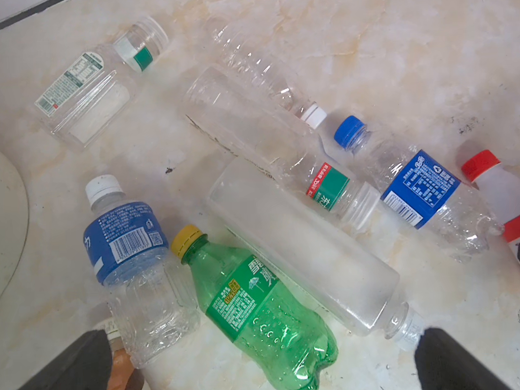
Which object is smaller, the green bottle or the green label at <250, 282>, in terms of real physical size? -> The green label
To move the green label at <250, 282> onto the spot where the green bottle at <272, 327> is, which way and how far in camera left/right, up/down and forward/back? -> Right 18 mm, down 29 mm and back 10 mm
